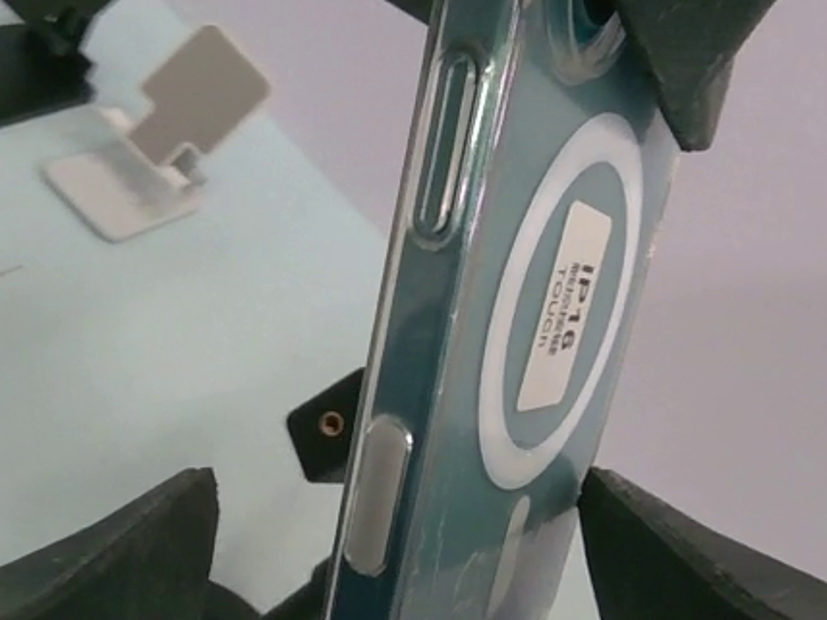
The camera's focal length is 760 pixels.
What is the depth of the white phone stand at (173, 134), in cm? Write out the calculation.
Physical size ~ 14.7 cm
Opposite edges: (84, 217), (251, 62)
Apparent size = sqrt((251 - 84)**2 + (217 - 62)**2) = 228 px
Distance = focal length * physical size / apparent size = 760 * 14.7 / 228 = 49.0 cm
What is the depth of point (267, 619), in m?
0.304
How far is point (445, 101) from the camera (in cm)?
8.0
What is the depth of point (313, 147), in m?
0.731
